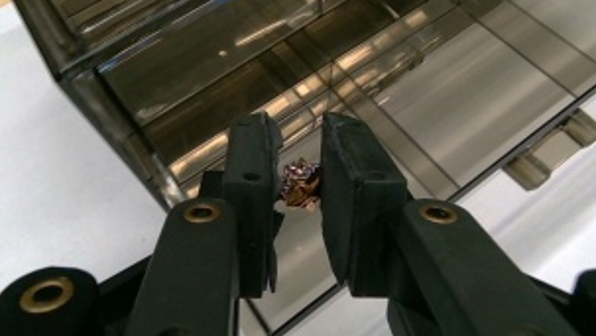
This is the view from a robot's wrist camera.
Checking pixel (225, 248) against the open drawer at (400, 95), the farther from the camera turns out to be the open drawer at (400, 95).
